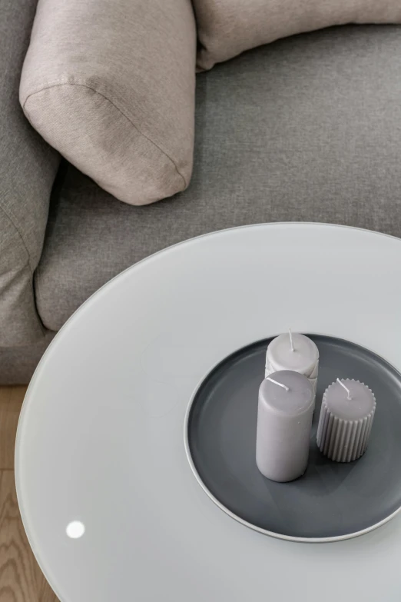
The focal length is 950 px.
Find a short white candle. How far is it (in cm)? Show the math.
Position in the image: (293, 356)
Endpoints: (267, 347), (318, 365)
Size in the image = √((318 - 267)² + (365 - 347)²) = 54 px
Actual size ≈ 6.7 cm
Depth = focal length × actual size / size in the image = 950 × 6.7 / 54 = 117.9 cm
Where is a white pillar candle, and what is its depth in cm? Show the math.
Position in the image: (284, 425)
Endpoints: (280, 481), (288, 370)
Size in the image = √((288 - 280)² + (481 - 370)²) = 111 px
Actual size ≈ 13.1 cm
Depth = focal length × actual size / size in the image = 950 × 13.1 / 111 = 112.1 cm
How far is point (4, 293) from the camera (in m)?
1.61
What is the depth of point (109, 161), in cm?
154.4
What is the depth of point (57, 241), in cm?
166.0
